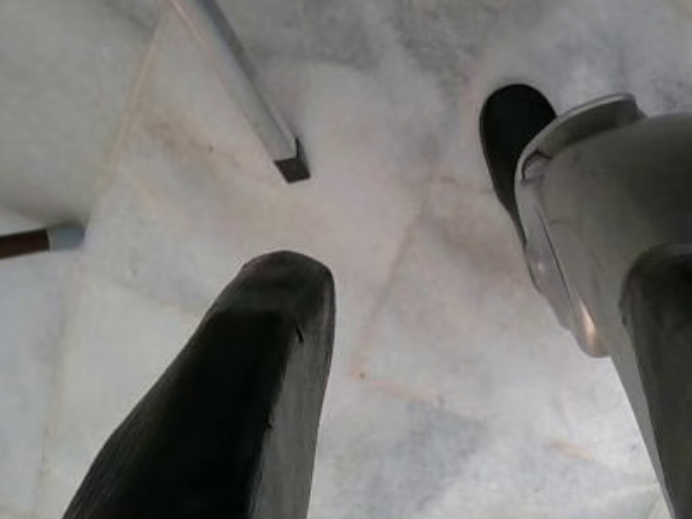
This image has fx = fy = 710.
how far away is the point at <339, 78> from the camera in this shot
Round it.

Approximately 0.59 m.

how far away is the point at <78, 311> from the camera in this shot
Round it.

Approximately 0.68 m.

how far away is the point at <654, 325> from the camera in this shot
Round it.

Approximately 0.09 m.

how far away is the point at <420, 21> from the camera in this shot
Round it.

Approximately 0.57 m.

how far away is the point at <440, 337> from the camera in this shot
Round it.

Approximately 0.63 m.

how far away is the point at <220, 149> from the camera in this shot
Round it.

Approximately 0.63 m.

